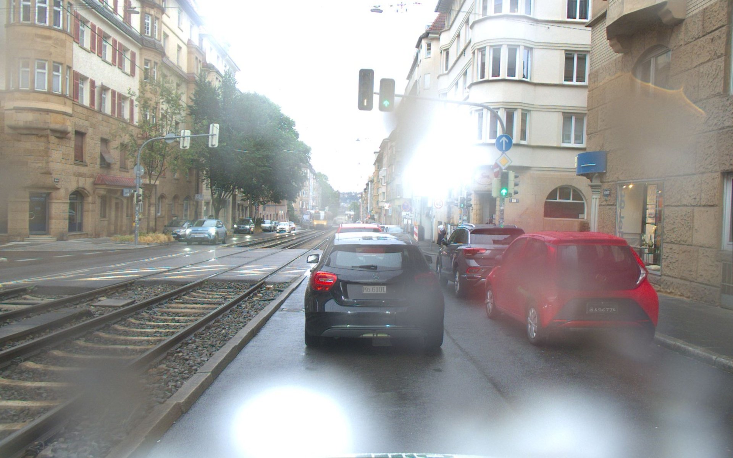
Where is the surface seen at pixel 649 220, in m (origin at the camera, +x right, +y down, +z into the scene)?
(7.00, -0.13, 15.57)

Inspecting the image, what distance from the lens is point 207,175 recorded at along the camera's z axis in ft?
184

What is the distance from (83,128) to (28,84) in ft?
14.9

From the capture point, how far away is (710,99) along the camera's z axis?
12.1 metres

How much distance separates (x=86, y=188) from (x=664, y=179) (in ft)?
109

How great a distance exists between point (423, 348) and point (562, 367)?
1.62 meters

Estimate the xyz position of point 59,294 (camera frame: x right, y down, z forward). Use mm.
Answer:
(-6538, 1366, 12882)

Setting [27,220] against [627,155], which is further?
[27,220]

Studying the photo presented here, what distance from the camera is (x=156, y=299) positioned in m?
11.6

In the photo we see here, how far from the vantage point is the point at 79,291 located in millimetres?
13029

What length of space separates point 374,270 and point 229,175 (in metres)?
48.7

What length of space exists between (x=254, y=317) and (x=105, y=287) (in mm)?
5029

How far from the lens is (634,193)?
1615 cm

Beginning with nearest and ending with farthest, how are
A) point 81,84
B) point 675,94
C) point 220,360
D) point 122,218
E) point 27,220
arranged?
point 220,360
point 675,94
point 27,220
point 81,84
point 122,218

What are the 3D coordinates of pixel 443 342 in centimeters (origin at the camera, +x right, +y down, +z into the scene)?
(85, 134, 734)

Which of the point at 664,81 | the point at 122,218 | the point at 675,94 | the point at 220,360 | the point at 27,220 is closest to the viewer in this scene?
the point at 220,360

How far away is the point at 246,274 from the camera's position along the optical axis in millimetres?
17104

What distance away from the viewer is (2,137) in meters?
32.5

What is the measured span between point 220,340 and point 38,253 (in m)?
23.2

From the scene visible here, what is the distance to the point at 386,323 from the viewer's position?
23.9ft

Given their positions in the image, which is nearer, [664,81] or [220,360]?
[220,360]

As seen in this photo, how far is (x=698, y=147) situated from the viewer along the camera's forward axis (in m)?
12.5
